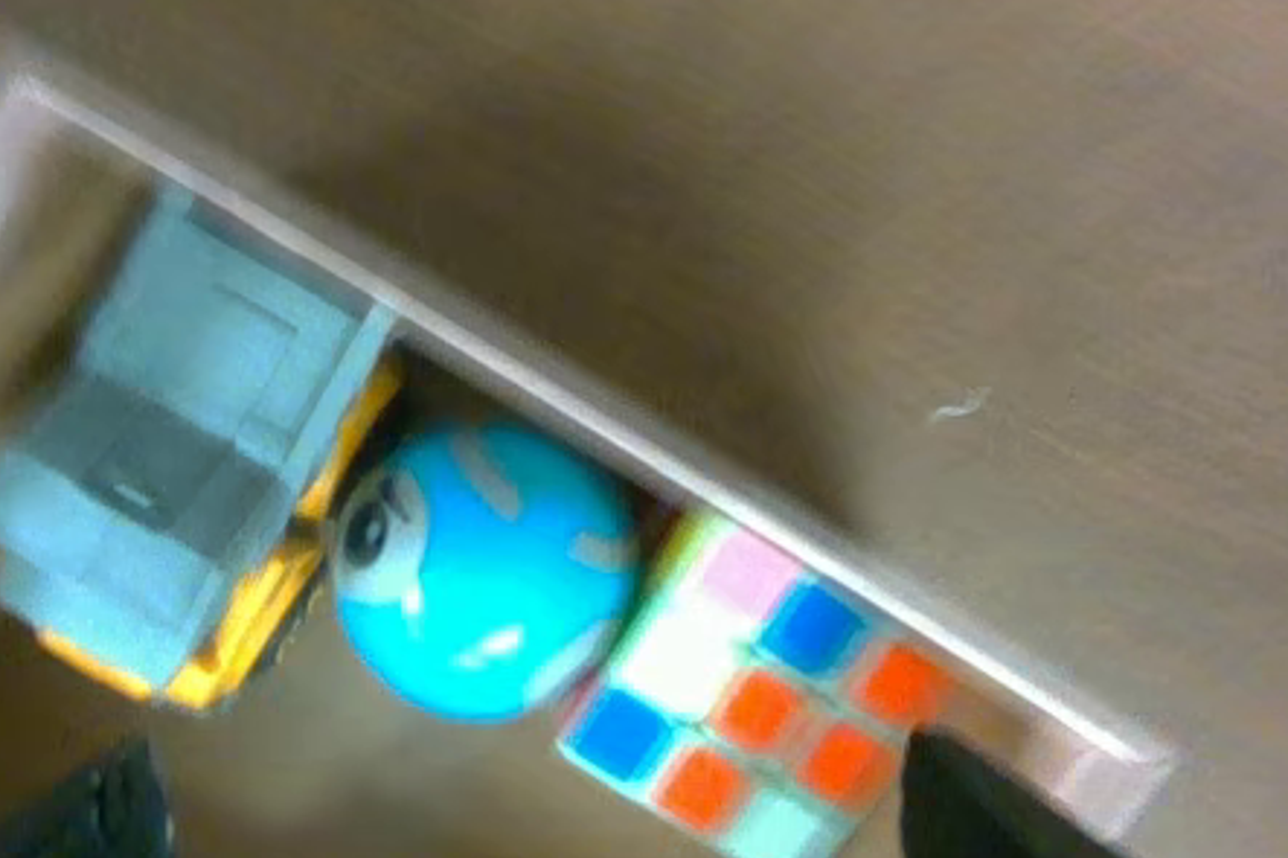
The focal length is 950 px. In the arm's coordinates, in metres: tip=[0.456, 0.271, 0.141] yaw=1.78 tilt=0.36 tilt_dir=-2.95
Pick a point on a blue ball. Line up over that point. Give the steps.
Blue ball: pixel (489, 559)
Going straight down, the gripper lands at: (507, 602)
Offset right in the image ≈ -0.003 m
Offset up in the image ≈ 0.008 m
Image right, in the arm's axes = (cos(yaw), sin(yaw)) = (cos(1.78), sin(1.78)) = (-0.208, 0.978)
Image up, in the arm's axes = (-sin(yaw), cos(yaw)) = (-0.978, -0.208)
Move = offset right * image right + offset up * image up = -0.003 * (-0.208, 0.978) + 0.008 * (-0.978, -0.208) = (-0.007, -0.005) m
Target = tip + move = (0.456, 0.271) + (-0.007, -0.005) = (0.449, 0.266) m
Length of the move = sqrt((-0.007)^2 + (-0.005)^2) = 0.009 m
Lined up before the move (within 0.02 m)? 0.009 < 0.02, so yes
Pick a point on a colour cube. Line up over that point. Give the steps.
Colour cube: pixel (760, 696)
Going straight down, the gripper lands at: (507, 602)
Offset right in the image ≈ 0.049 m
Offset up in the image ≈ -0.020 m
Image right, in the arm's axes = (cos(yaw), sin(yaw)) = (cos(1.78), sin(1.78)) = (-0.208, 0.978)
Image up, in the arm's axes = (-sin(yaw), cos(yaw)) = (-0.978, -0.208)
Move = offset right * image right + offset up * image up = 0.049 * (-0.208, 0.978) + (-0.020) * (-0.978, -0.208) = (0.009, 0.052) m
Target = tip + move = (0.456, 0.271) + (0.009, 0.052) = (0.465, 0.323) m
Length of the move = sqrt(0.009^2 + 0.052^2) = 0.053 m
Lined up before the move (within 0.02 m)? 0.053 >= 0.02, so no
